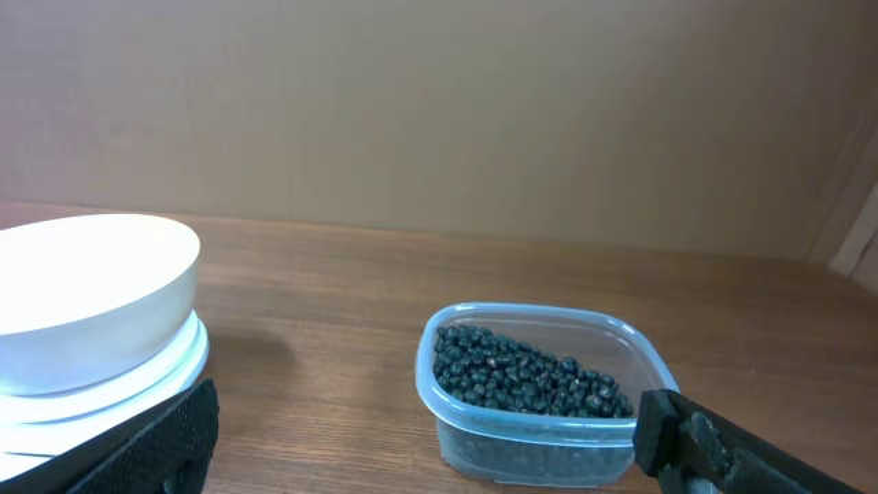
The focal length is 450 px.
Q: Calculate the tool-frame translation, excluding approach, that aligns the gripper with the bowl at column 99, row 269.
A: Go 284 millimeters left and 101 millimeters down.
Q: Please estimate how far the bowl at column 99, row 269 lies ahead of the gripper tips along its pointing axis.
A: The bowl at column 99, row 269: 255 millimeters.
